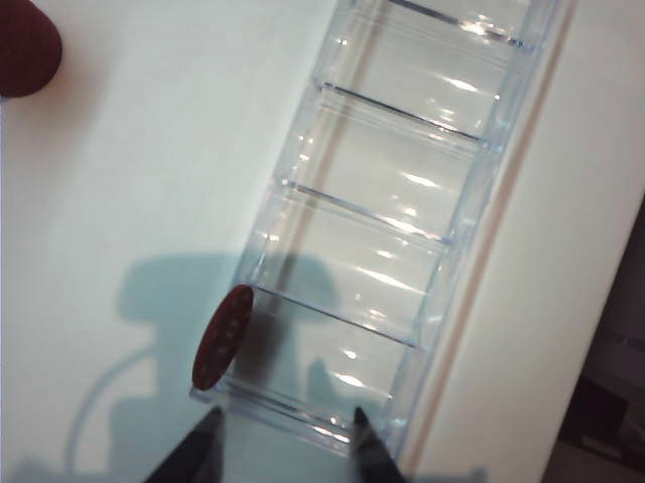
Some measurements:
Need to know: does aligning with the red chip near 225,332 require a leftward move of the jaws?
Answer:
yes
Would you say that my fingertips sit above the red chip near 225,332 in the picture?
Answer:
no
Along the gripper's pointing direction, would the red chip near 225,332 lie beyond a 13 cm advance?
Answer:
no
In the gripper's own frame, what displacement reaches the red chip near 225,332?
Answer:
left: 2.8 cm, down: 2.4 cm, forward: 5.8 cm
